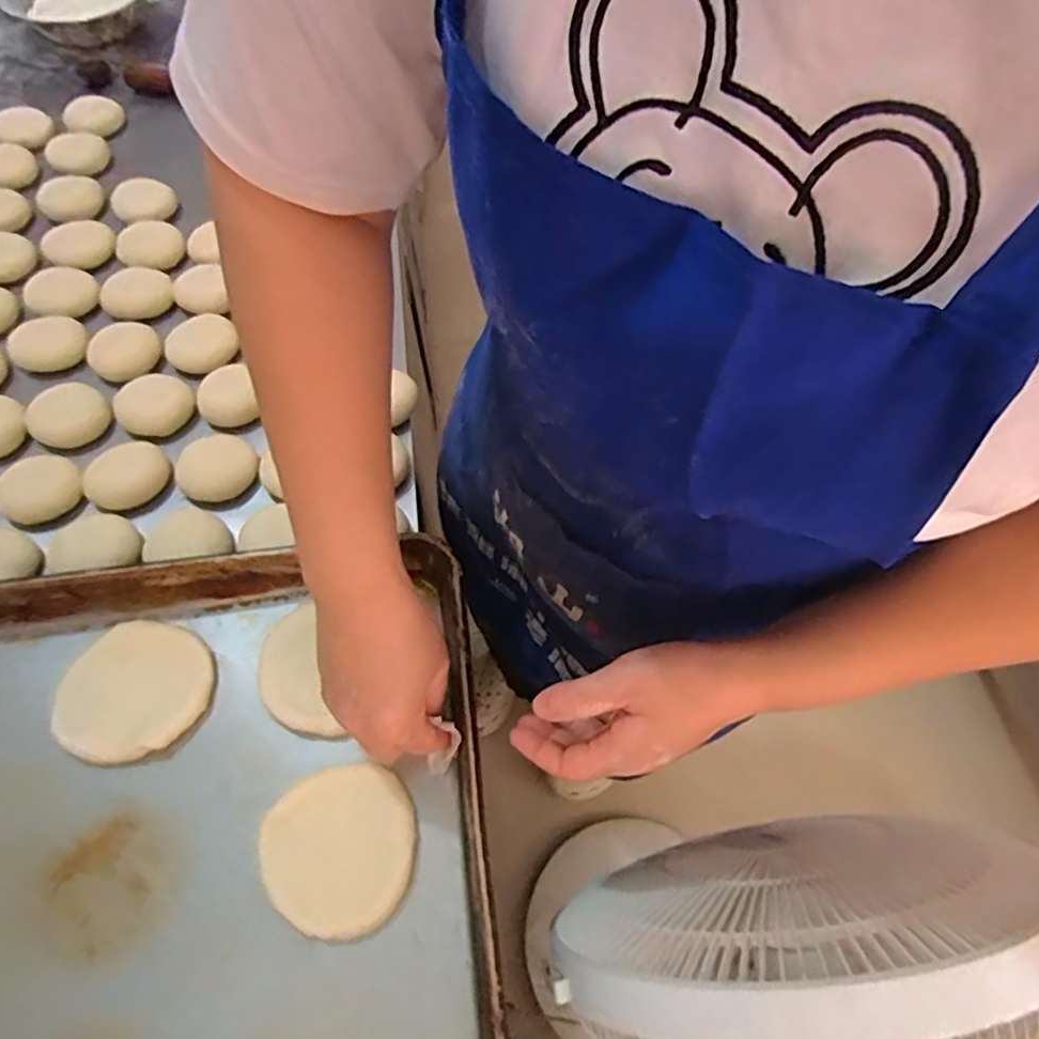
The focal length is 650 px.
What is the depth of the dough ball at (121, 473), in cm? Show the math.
Opposite edges: (82, 477), (171, 476)
Real size ≈ 7.8 cm
Apparent size = sqrt((171 - 82)^2 + (477 - 476)^2) = 89 px
Distance = focal length * real size / apparent size = 650 * 7.8 / 89 = 57.0 cm
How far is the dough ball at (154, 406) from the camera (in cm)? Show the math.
Opposite edges: (112, 404), (195, 404)
Real size ≈ 7.8 cm
Apparent size = 195 - 112 = 83 px
Distance = focal length * real size / apparent size = 650 * 7.8 / 83 = 61.1 cm
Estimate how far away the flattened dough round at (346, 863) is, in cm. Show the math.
Opposite edges: (340, 765), (340, 942)
Real size ≈ 11.4 cm
Apparent size = 942 - 765 = 177 px
Distance = focal length * real size / apparent size = 650 * 11.4 / 177 = 41.9 cm
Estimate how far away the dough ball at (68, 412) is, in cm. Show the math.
Opposite edges: (25, 416), (112, 416)
Real size ≈ 8.2 cm
Apparent size = 112 - 25 = 87 px
Distance = focal length * real size / apparent size = 650 * 8.2 / 87 = 61.3 cm
